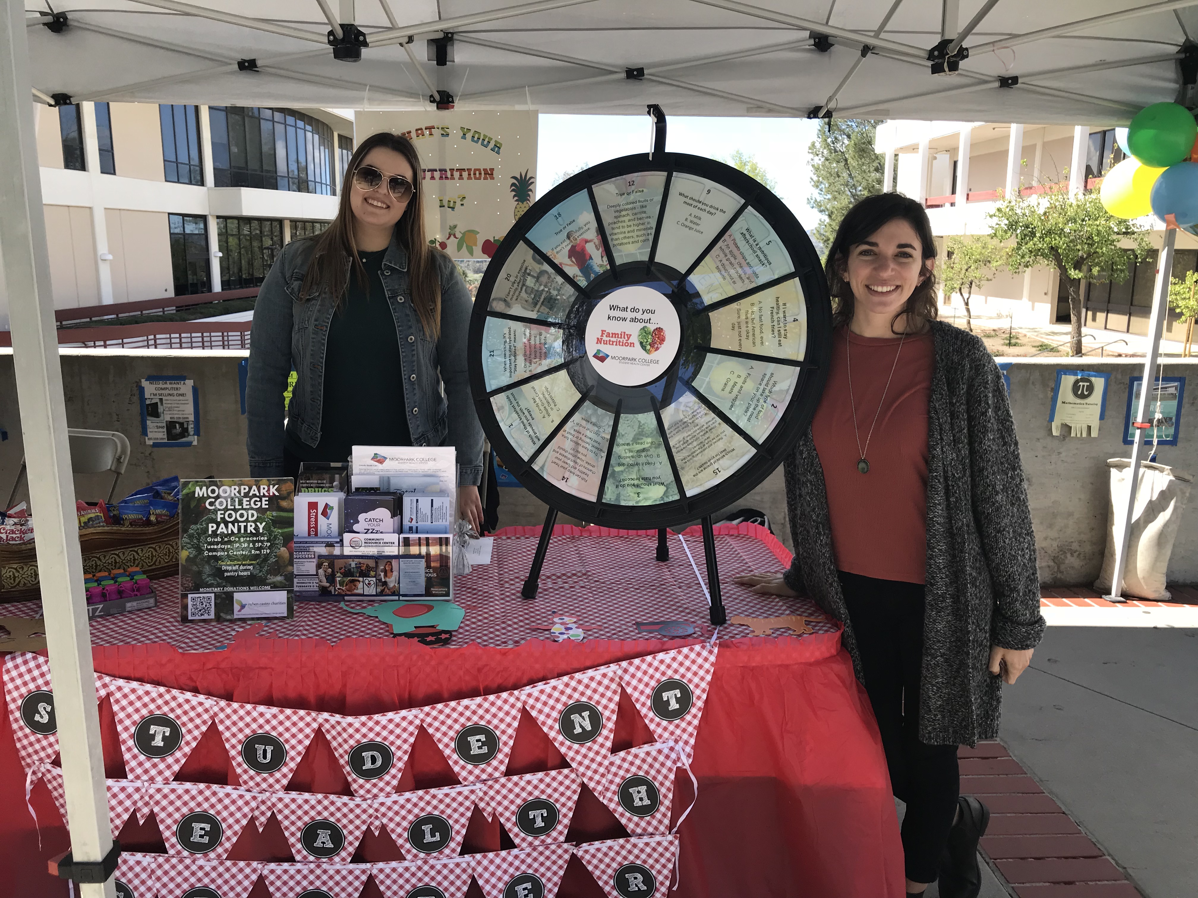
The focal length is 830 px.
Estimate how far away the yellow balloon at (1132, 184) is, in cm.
387.7
